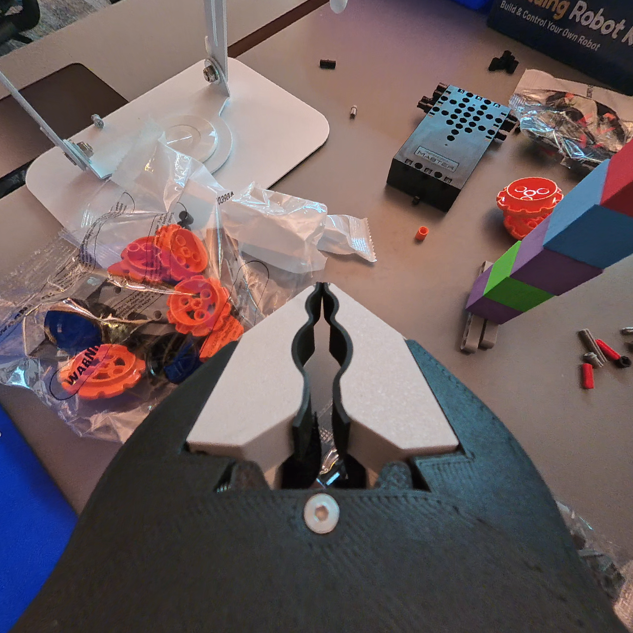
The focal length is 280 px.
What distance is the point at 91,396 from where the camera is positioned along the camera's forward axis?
15.7cm

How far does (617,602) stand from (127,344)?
295mm

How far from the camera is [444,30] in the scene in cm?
31.0

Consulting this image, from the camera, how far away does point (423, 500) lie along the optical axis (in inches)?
1.99

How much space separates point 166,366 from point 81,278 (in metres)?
0.086

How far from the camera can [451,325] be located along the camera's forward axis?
0.194 meters

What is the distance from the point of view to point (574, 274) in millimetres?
124

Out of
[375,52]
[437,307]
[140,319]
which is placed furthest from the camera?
[375,52]

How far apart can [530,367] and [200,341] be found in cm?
21.3

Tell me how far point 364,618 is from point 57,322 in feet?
0.697

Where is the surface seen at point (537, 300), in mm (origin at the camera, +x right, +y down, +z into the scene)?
(118, -9, 148)

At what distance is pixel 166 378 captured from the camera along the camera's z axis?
0.165 metres

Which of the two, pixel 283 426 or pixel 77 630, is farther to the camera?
pixel 283 426

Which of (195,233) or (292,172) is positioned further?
(292,172)

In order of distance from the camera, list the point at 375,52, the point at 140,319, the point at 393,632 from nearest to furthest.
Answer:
the point at 393,632, the point at 140,319, the point at 375,52

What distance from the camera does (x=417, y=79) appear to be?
282 mm

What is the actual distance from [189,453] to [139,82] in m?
0.375

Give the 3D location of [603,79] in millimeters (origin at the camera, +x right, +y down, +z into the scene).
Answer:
(284, -234, 274)

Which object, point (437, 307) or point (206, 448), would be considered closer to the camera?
point (206, 448)

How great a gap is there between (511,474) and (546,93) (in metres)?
0.360

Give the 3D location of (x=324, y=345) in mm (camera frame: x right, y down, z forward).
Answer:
(5, 20, 191)

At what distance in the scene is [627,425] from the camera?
0.169 meters

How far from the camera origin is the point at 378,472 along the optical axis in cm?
7.0
